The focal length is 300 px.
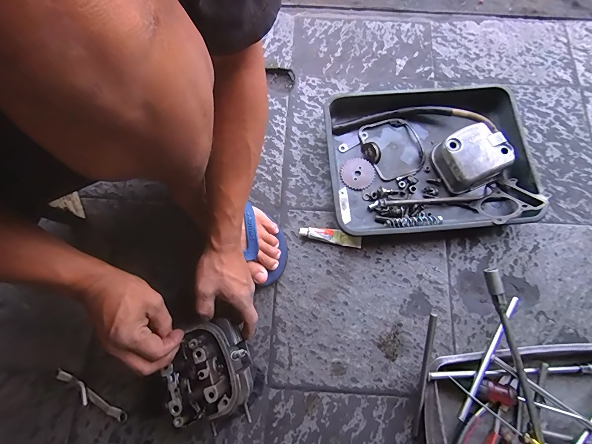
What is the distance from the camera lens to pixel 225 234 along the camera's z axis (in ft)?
1.346

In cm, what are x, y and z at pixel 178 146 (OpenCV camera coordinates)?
(-8.9, -5.7, 22.8)

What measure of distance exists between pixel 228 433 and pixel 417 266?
40.7cm

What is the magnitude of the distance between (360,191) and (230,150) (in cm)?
28.4

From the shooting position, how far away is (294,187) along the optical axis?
57.2 centimetres

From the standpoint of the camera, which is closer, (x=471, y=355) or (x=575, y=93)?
(x=471, y=355)

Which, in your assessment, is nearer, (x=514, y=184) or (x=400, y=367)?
(x=400, y=367)

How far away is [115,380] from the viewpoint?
0.478m

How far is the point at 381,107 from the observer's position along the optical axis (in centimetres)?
58.8

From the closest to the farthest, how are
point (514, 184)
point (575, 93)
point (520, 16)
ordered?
point (514, 184) < point (575, 93) < point (520, 16)

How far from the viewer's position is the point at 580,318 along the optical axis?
1.643 ft

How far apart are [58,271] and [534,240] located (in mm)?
712

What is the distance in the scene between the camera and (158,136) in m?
0.200

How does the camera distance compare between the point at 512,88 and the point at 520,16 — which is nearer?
the point at 512,88

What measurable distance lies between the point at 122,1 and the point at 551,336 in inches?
26.58

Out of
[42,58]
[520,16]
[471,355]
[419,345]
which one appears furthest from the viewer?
[520,16]

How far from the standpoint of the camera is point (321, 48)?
0.660m

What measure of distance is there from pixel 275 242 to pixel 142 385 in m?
0.308

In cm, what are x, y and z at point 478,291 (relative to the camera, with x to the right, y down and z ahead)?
(31.3, 12.0, 51.8)

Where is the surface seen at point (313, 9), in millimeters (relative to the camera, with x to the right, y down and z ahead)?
(42, -500, 710)

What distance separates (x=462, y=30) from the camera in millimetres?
670

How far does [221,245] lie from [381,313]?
0.290 m

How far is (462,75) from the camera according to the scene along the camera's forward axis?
63.6 centimetres
